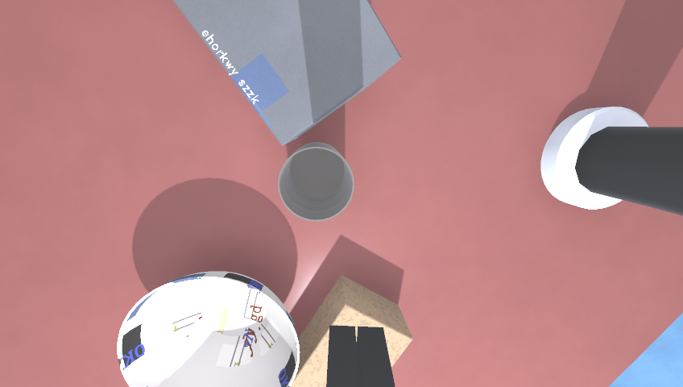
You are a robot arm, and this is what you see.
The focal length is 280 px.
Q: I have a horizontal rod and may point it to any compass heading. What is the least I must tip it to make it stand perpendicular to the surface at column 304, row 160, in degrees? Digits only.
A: 90
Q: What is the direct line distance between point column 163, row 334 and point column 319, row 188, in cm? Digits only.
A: 18.1
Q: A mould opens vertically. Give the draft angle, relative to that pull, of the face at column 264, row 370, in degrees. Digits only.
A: 31
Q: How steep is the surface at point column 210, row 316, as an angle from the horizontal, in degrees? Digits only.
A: 0
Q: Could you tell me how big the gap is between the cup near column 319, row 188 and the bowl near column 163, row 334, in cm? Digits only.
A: 6.4
